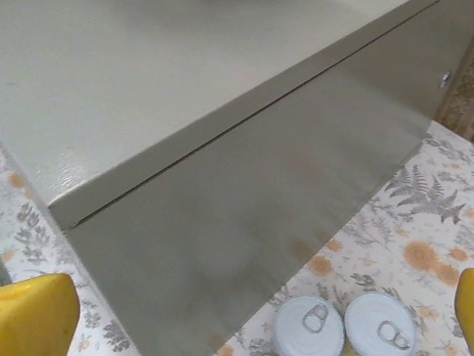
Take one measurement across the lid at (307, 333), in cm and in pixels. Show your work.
True size ~ 7.2 cm
Edge pixels: (274, 333), (343, 333)
Size in pixels = 343 - 274 = 69 px
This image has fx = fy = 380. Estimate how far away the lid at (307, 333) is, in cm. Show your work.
Depth = focal length * true size / size in pixels = 380 * 7.2 / 69 = 39.7 cm
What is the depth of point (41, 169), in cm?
15.8
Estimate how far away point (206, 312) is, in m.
0.337
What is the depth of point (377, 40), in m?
0.288
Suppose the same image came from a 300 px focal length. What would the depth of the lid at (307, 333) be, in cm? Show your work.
Depth = focal length * true size / size in pixels = 300 * 7.2 / 69 = 31.3 cm
